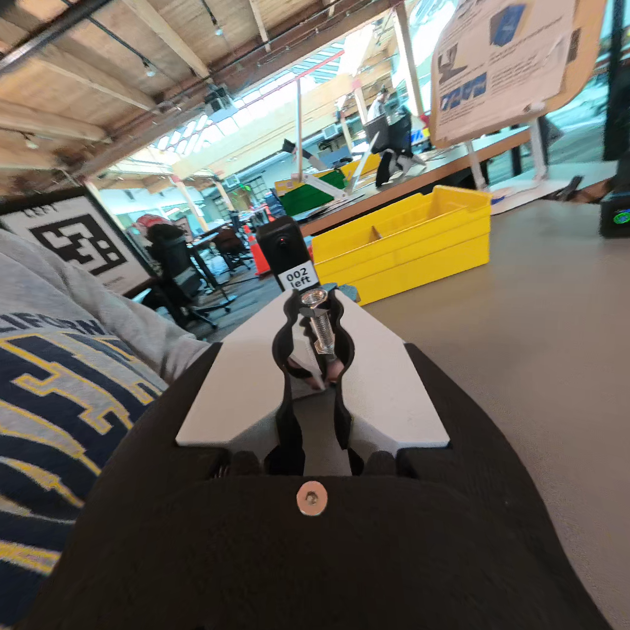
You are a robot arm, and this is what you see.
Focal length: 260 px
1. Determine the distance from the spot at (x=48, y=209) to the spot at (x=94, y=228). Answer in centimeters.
Looks like 9.3 centimeters.
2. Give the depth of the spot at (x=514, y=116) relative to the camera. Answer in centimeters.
Roughly 50.0 centimeters.
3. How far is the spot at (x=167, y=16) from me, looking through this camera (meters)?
Estimated at 3.402 meters.
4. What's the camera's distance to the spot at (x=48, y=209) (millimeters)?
652 millimeters.
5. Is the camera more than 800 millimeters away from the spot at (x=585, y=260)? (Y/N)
N
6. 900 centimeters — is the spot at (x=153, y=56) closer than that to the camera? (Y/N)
Y
